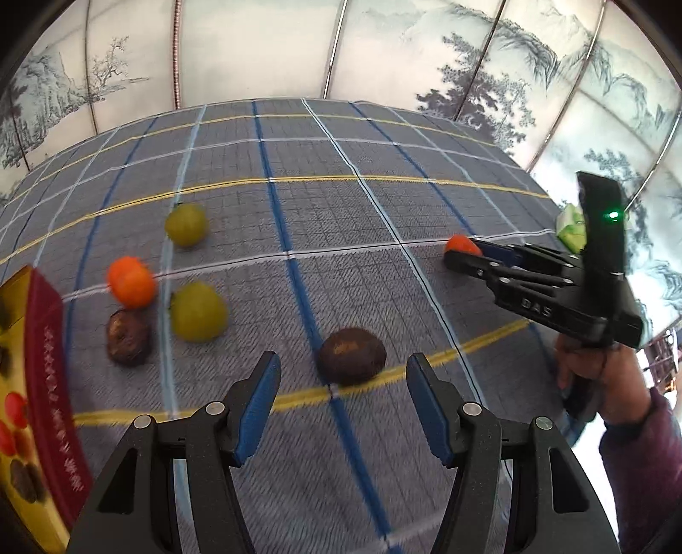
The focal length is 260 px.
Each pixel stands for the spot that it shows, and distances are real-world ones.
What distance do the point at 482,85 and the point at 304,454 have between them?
111.2cm

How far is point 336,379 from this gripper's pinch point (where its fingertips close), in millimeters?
29

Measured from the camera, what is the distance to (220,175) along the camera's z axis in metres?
0.25

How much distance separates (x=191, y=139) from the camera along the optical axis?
0.29 m

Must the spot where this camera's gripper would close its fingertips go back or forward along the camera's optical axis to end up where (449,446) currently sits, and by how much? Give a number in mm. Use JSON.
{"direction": "back", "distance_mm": 69}

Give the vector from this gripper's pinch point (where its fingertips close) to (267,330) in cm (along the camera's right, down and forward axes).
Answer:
(-4.9, -0.6, 3.6)

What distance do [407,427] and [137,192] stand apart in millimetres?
346

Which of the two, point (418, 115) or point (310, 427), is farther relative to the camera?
point (418, 115)

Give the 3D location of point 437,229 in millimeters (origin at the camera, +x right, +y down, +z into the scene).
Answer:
(103, -63, 263)

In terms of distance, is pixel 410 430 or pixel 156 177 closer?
pixel 410 430

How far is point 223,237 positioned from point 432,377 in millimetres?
191

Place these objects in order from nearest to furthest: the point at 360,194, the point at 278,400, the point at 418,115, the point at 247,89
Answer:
the point at 278,400
the point at 360,194
the point at 418,115
the point at 247,89

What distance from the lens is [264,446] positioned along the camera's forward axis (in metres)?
0.13

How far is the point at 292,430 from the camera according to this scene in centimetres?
13.5

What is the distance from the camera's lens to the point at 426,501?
0.12 m

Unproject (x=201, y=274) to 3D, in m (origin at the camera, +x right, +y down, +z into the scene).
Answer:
(-0.107, -0.011, 0.180)

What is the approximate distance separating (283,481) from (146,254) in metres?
0.20

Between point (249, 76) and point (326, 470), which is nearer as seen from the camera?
point (326, 470)

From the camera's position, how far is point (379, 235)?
23.8cm

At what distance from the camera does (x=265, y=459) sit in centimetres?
12.1

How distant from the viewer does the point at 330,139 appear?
0.34 metres

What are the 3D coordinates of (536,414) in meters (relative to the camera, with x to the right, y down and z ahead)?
(0.169, 0.110, 0.161)

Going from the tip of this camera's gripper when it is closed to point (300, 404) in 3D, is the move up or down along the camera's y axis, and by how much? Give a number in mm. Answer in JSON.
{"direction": "down", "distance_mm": 35}

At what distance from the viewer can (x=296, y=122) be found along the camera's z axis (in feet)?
1.19

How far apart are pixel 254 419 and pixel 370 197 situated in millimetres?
248

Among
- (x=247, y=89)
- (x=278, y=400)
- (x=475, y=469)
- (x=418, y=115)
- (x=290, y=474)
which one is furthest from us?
(x=247, y=89)

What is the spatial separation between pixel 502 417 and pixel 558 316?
9.2 cm
